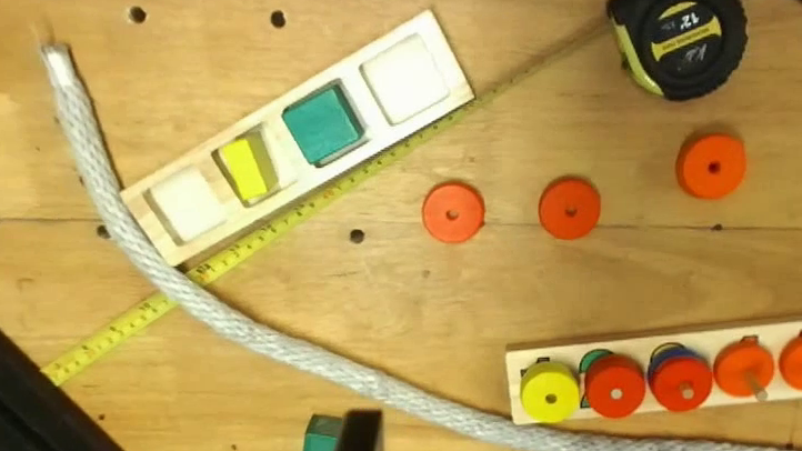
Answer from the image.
Query: If you covered the right half of this photo with your hand, would most of the tape measure still be visible?
Result: No
Query: Rotating the picture 90 degrees counterclockwise, which would sit farther left, the tape measure or the green square block at (324, 124)?
Result: The tape measure
Query: To find the tape measure in the image after spotting the small yellow square block at (247, 168), should I look left or right?
Result: Right
